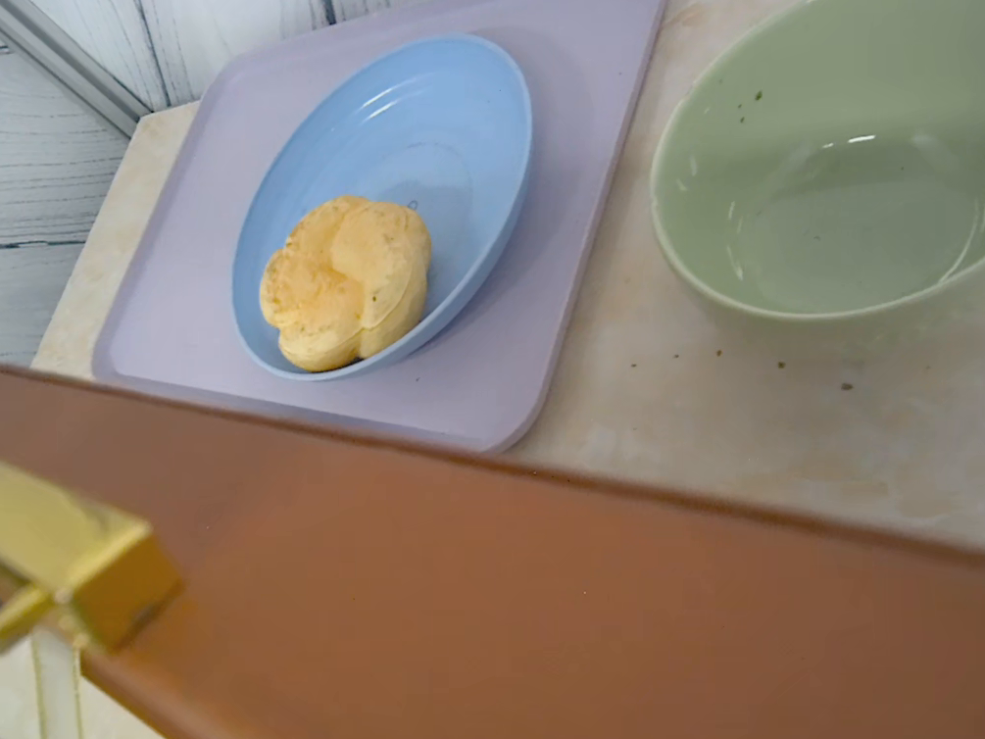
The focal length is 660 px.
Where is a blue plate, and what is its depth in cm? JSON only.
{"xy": [416, 137], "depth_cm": 36.9}
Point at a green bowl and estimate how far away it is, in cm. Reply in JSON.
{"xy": [872, 154], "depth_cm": 22.8}
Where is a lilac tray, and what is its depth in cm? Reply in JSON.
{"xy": [572, 15], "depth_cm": 34.0}
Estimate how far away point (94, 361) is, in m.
0.474
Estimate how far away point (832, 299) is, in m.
0.226
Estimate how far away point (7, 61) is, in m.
0.543
